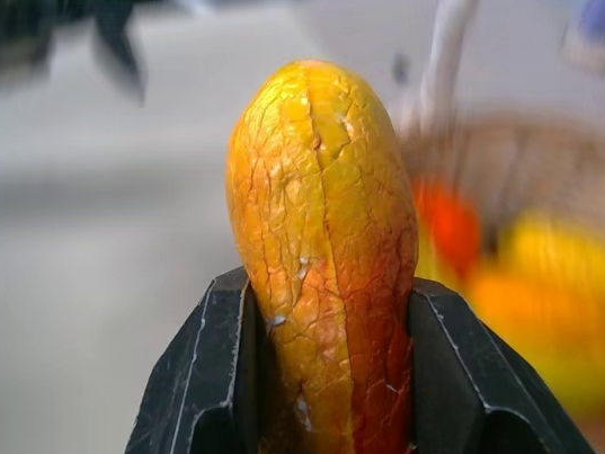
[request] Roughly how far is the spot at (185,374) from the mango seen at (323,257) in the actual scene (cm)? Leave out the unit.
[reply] 2.8
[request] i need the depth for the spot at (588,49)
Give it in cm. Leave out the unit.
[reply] 51.5
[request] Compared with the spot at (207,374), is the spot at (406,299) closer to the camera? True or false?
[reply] False.
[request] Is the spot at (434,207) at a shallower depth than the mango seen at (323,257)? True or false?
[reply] False.
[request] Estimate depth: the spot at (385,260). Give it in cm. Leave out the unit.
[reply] 7.7
